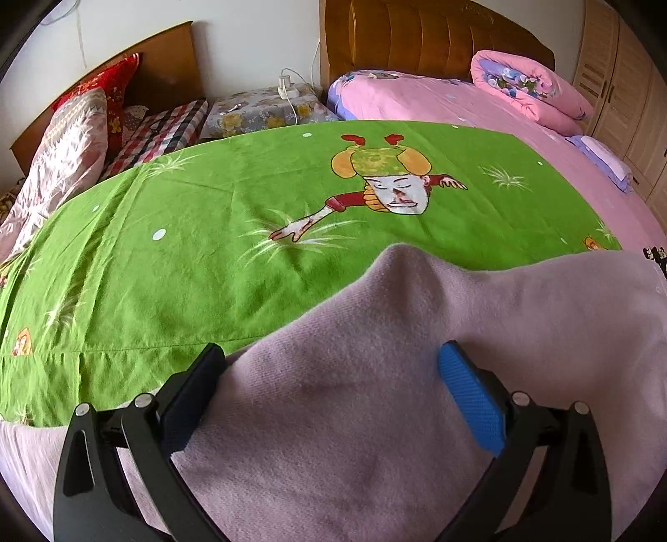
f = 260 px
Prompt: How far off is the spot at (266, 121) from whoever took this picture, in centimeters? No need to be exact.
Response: Around 84 cm

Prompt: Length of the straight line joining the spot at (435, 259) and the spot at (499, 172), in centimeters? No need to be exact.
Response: Around 20 cm

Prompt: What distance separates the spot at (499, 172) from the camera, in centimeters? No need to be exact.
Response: Around 23 cm

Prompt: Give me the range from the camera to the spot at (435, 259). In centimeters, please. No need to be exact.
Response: Around 12 cm

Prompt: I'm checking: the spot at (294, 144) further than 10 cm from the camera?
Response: Yes

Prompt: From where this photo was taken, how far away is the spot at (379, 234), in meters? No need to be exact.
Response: Around 0.16 m

